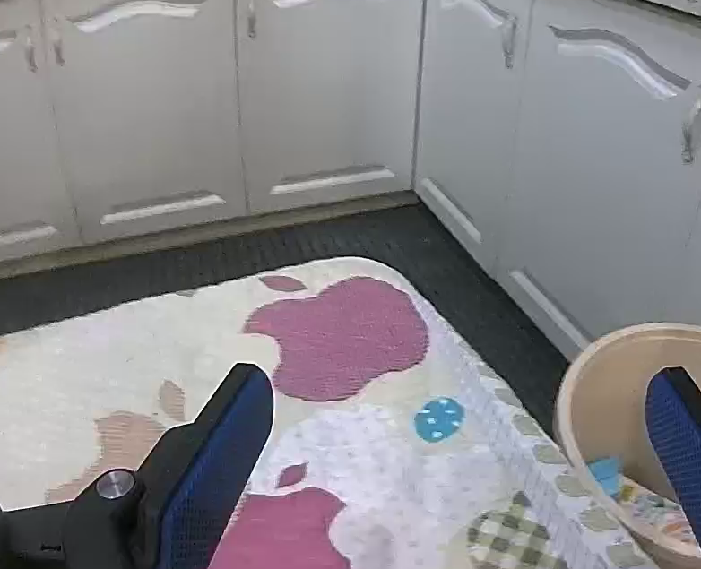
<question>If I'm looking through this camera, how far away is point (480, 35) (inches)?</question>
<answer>Roughly 40.6 in</answer>
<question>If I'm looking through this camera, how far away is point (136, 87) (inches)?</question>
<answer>Roughly 45.7 in</answer>
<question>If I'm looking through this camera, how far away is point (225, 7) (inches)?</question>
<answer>Roughly 44.0 in</answer>
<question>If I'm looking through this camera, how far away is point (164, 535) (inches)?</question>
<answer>Roughly 2.9 in</answer>
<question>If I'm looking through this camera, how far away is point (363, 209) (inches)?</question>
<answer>Roughly 61.0 in</answer>
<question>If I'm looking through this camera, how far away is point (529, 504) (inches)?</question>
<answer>Roughly 10.7 in</answer>
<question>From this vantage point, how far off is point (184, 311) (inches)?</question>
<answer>Roughly 16.3 in</answer>
